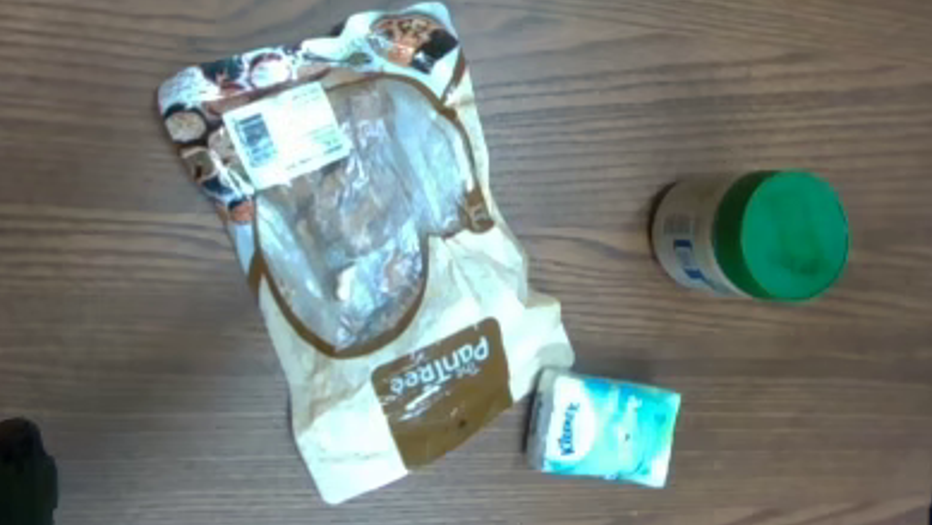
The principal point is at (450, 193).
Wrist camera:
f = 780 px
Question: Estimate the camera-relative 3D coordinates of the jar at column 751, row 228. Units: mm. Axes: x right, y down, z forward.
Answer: (146, 17, 374)

